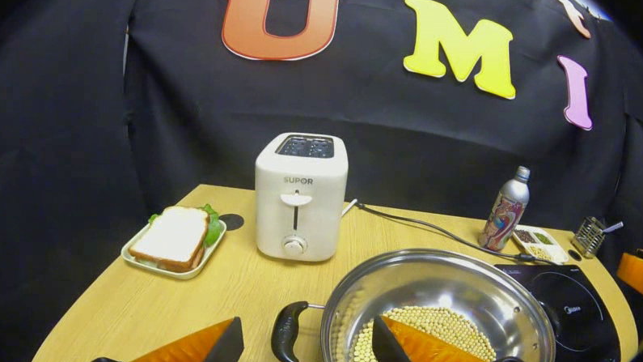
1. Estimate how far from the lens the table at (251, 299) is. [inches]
10.6 in, roughly.
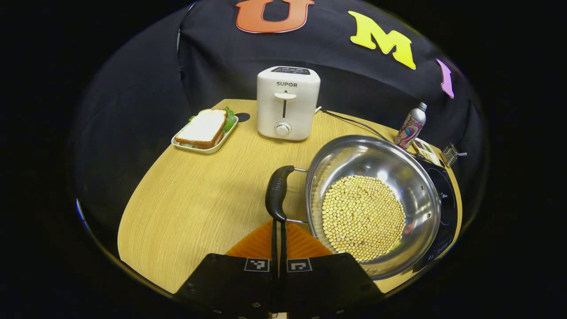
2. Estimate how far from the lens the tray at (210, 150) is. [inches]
9.7 in, roughly.
